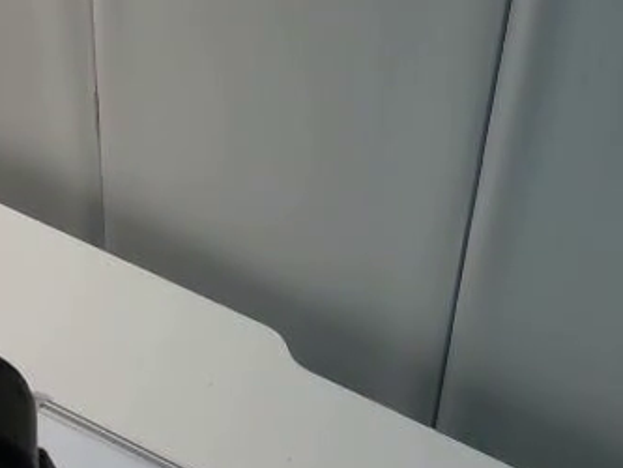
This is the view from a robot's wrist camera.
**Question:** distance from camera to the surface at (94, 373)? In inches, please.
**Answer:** 37 inches

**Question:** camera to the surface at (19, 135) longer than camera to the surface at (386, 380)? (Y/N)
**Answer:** Y

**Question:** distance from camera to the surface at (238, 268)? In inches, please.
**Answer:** 42 inches

